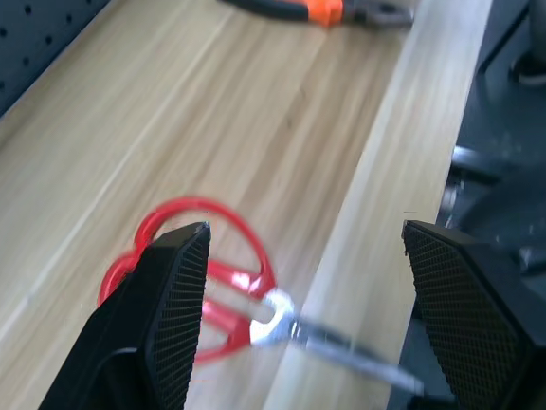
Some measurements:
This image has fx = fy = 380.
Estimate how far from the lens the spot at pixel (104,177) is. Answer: 9.1 inches
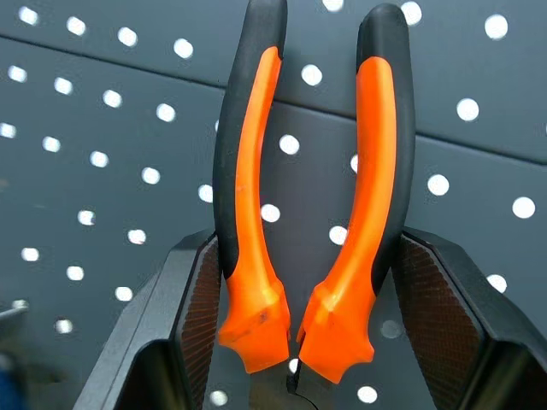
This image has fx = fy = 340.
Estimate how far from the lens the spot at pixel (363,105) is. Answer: 3.6 inches
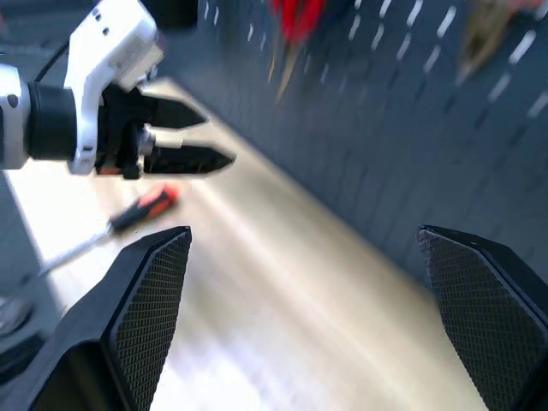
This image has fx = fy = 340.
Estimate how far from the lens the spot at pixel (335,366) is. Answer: 11.4 inches
